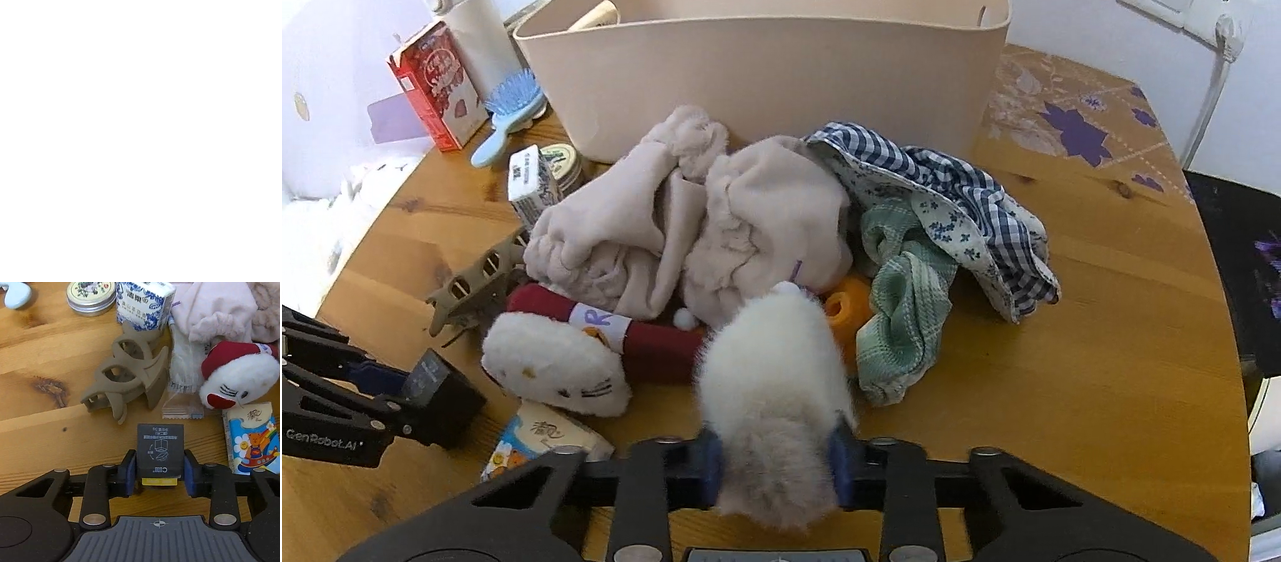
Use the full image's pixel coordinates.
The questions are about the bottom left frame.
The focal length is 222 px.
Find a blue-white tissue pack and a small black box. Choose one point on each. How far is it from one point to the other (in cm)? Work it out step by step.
Blue-white tissue pack: pixel (143, 300), depth ≈ 16.0 cm
Small black box: pixel (160, 448), depth ≈ 13.6 cm
Difference across the image ≈ 10.9 cm
Depth difference = 16.0 - 13.6 = 2.4 cm
Straight-line distance = √(difference across the image² + depth difference²) = √(10.9² + 2.4²) = 11.2 cm
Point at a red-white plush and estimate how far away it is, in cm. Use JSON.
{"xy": [238, 377], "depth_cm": 14.6}
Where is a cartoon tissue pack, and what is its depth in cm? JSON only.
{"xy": [253, 439], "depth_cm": 16.6}
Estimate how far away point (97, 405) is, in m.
0.176
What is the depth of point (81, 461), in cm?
16.9
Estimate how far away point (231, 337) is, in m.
0.161
